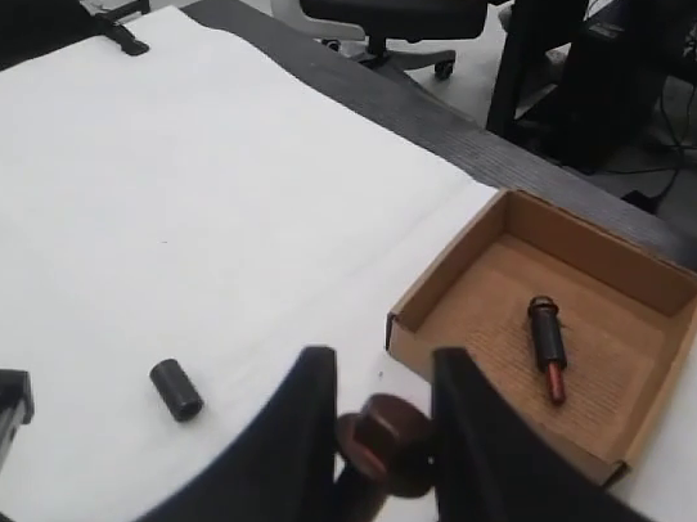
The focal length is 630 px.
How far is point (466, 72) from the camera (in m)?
1.982
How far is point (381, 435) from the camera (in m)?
0.110
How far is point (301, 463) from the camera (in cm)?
7.9
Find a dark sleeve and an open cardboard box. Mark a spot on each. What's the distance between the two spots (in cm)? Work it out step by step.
Dark sleeve: at (547, 345), depth ≈ 40.4 cm
Open cardboard box: at (435, 277), depth ≈ 41.2 cm
Difference in the image plane ≈ 8.2 cm
Depth difference = 41.2 − 40.4 = 0.8 cm
Straight-line distance = √(difference in the image plane² + depth difference²) = √(8.2² + 0.8²) = 8.2 cm
